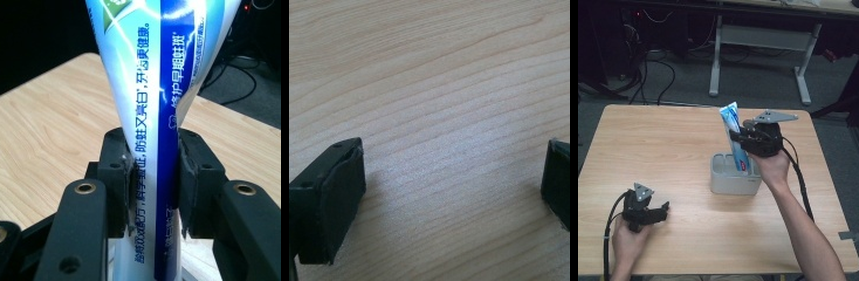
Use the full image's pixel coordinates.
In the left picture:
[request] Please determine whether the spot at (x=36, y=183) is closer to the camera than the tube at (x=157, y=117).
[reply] no
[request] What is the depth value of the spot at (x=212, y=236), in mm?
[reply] 82 millimetres
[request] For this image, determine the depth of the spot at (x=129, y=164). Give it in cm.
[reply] 8.5 centimetres
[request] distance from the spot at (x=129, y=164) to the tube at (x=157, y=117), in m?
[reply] 0.018 metres
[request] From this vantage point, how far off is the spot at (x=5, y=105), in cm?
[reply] 46.9 centimetres
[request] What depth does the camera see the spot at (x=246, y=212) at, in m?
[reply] 0.064 metres
